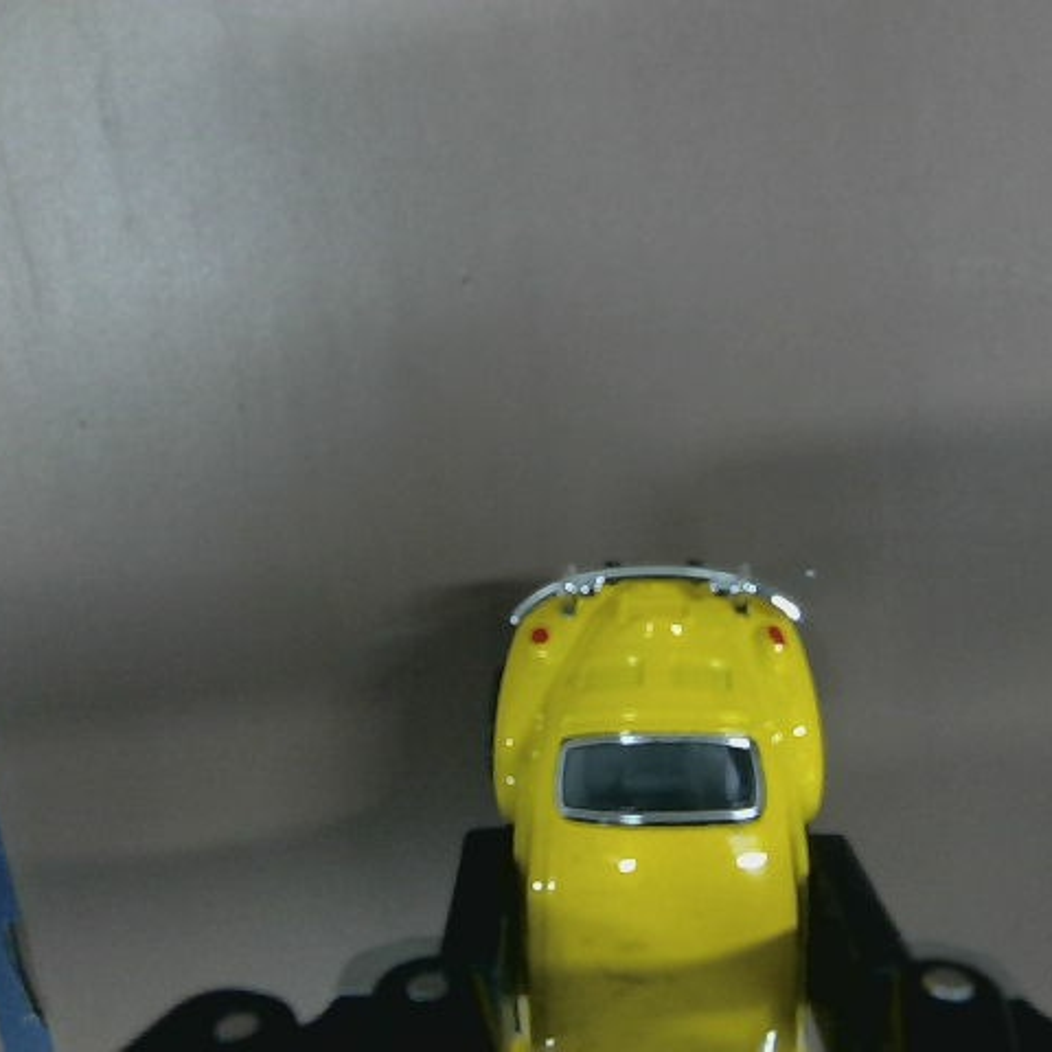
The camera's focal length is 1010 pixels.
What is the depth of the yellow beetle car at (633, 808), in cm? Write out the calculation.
True size ≈ 4.4 cm
Edges: (498, 808), (818, 808)
Size in pixels = 818 - 498 = 320 px
Depth = focal length × true size / size in pixels = 1010 × 4.4 / 320 = 13.9 cm
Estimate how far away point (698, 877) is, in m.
0.125
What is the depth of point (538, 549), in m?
0.171
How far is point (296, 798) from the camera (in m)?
0.181
